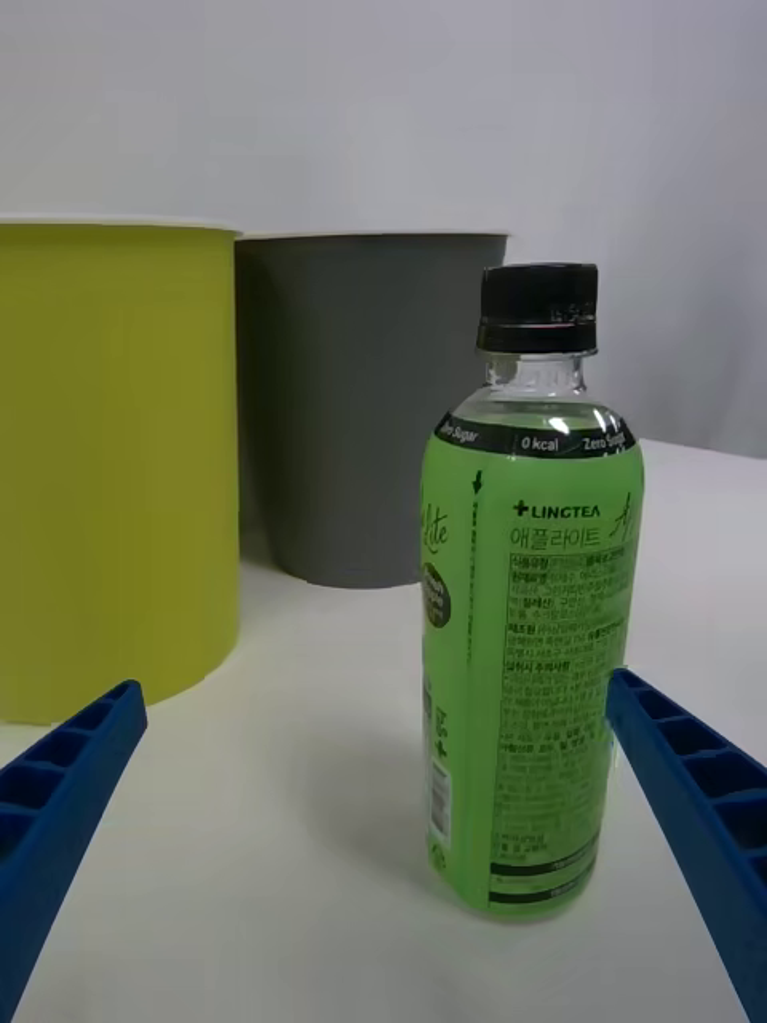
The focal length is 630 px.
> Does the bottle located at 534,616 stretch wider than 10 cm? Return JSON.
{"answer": false}
